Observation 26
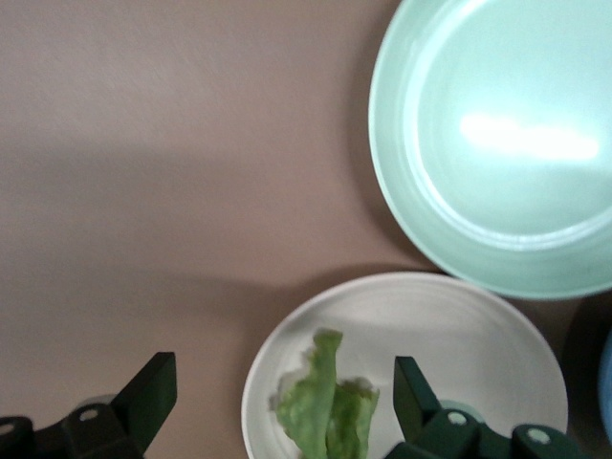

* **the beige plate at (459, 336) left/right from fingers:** 0.104m right
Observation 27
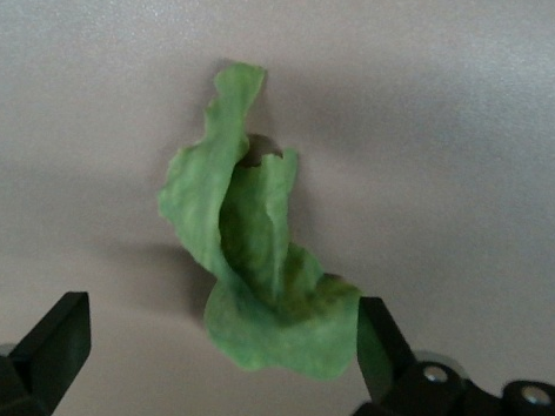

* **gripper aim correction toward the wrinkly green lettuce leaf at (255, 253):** 0.011m right / 0.022m up
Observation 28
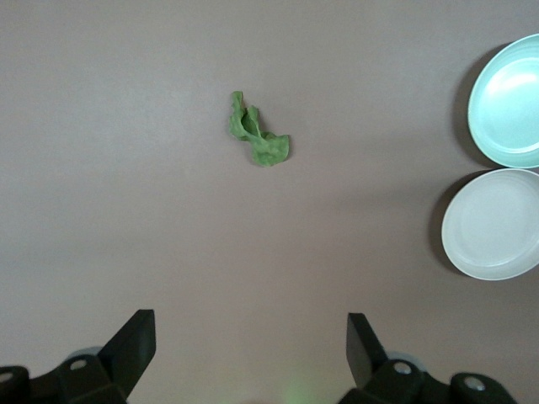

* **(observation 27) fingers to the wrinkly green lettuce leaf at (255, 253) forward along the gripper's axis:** 0.007m
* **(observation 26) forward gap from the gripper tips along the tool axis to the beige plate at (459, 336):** 0.065m
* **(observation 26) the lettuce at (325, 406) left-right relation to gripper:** right
